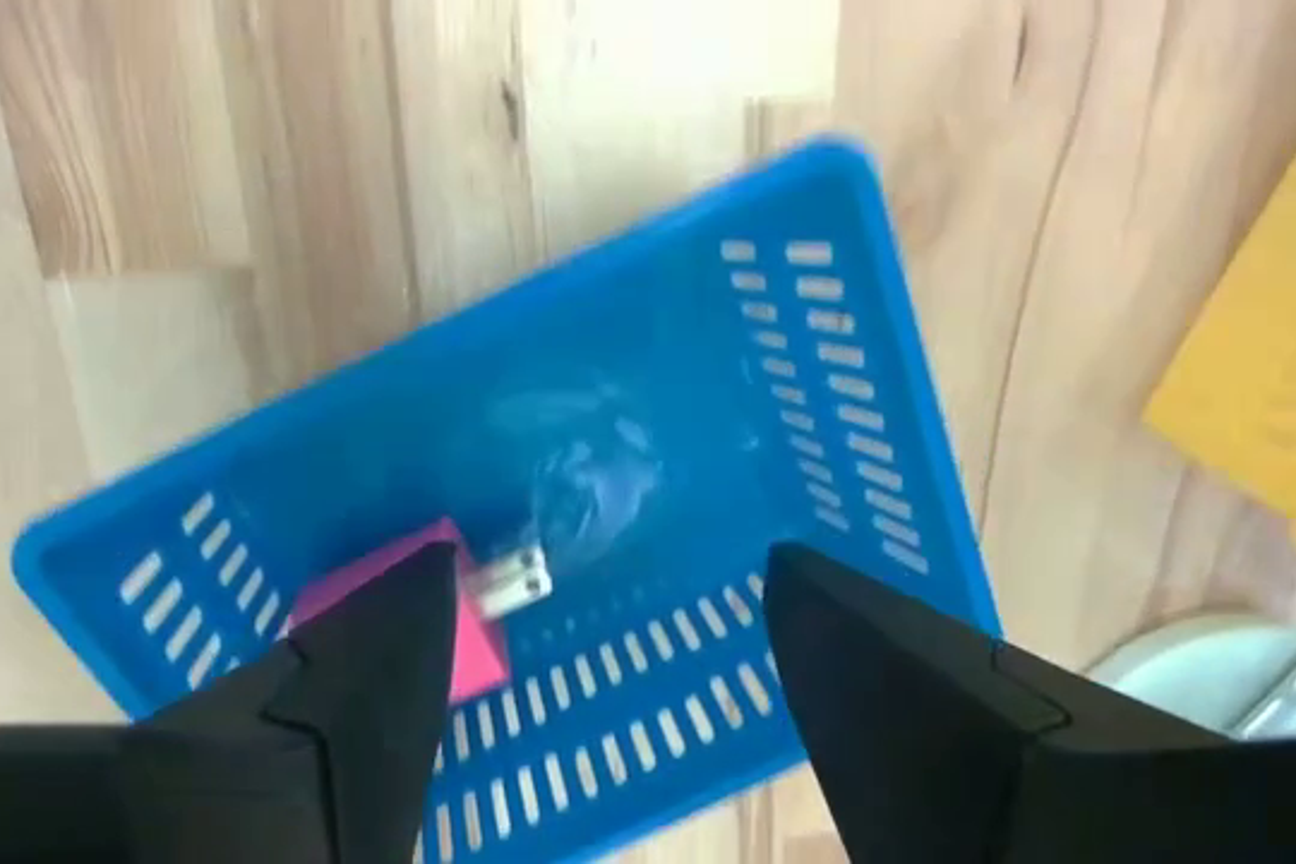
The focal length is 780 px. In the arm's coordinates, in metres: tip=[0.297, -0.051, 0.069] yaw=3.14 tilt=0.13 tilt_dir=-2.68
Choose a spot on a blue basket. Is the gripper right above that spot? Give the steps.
Blue basket: pixel (663, 411)
Spot straight below the gripper: (547, 413)
Error right in the picture ≈ 0.029 m
Error up in the picture ≈ -0.001 m
Picture right, in the arm's axes = (cos(yaw), sin(yaw)) = (cos(3.14), sin(3.14)) = (-1.000, 0.002)
Picture up, in the arm's axes = (-sin(yaw), cos(yaw)) = (-0.002, -1.000)
Move = error right × picture right + error up × picture up = 0.029 × (-1.000, 0.002) + (-0.001) × (-0.002, -1.000) = (-0.029, 0.001) m
Target = tip + move = (0.297, -0.051) + (-0.029, 0.001) = (0.268, -0.050) m
Length of the move = √((-0.029)² + 0.001²) = 0.029 m
Lined up (within 0.02 m)? 0.029 ≥ 0.02, so no
